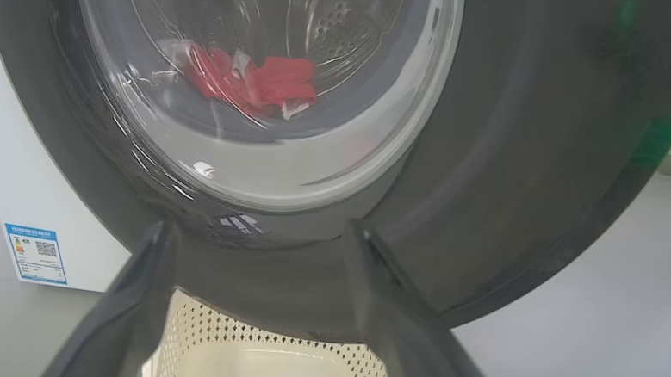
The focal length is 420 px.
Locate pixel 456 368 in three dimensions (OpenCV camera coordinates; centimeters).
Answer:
(1.8, 2.8, 6.7)

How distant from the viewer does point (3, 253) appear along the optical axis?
1.992 ft

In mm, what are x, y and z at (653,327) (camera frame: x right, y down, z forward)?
(598, 265, 875)

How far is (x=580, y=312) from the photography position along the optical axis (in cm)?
86.0

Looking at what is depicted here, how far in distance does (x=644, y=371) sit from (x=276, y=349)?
24.96 inches

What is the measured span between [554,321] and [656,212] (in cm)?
65.4

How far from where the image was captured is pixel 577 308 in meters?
0.866

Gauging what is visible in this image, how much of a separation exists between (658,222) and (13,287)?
1.472 metres

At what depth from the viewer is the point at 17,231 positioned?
1.614ft

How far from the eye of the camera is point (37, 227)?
49.1cm

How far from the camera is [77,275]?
0.549m

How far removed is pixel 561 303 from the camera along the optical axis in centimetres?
86.6

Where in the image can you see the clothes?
(251, 83)

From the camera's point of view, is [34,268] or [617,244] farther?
[617,244]

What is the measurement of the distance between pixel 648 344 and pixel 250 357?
0.728m

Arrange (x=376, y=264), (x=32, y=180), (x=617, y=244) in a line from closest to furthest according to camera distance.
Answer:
(x=376, y=264) < (x=32, y=180) < (x=617, y=244)

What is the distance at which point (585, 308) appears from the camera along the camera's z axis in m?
0.871
